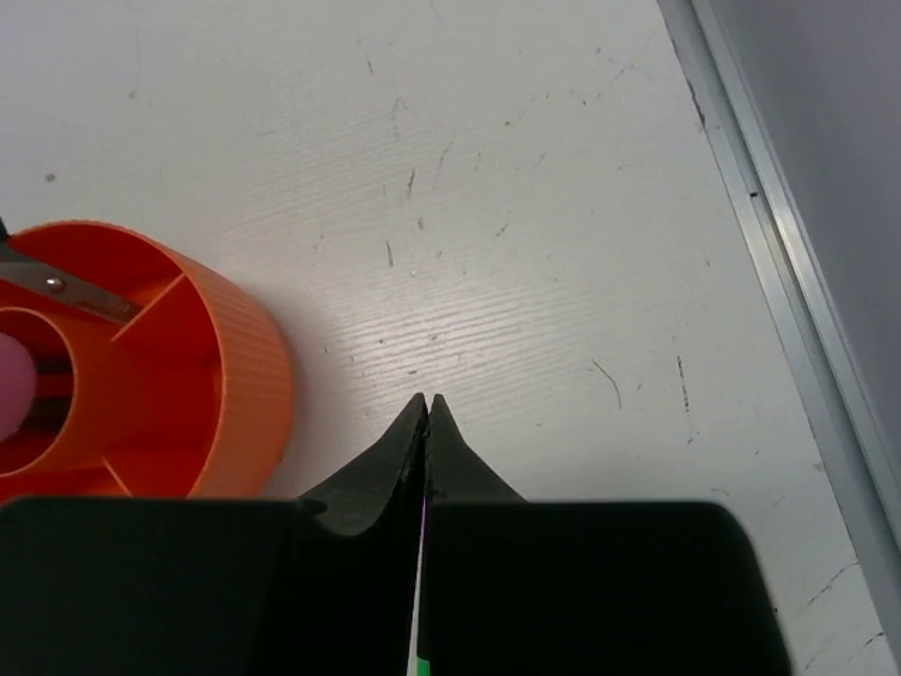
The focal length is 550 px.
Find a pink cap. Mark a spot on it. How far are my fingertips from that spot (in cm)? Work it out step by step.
Where the fingertips would meet: at (427, 407), depth ~ 14.9 cm
Pink cap: at (17, 365), depth ~ 18.8 cm
Forward = object depth - fingertip depth = 18.8 - 14.9 = 3.9 cm
Right of the fingertips ~ -14.3 cm
Down from the fingertips ~ -1.0 cm
Straight-line distance = sqrt(forward**2 + right**2 + down**2) = sqrt(3.9**2 + (-14.3)**2 + (-1.0)**2) = 14.9 cm
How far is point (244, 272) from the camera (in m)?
0.32
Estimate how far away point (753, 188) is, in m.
0.31
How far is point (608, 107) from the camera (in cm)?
31.0
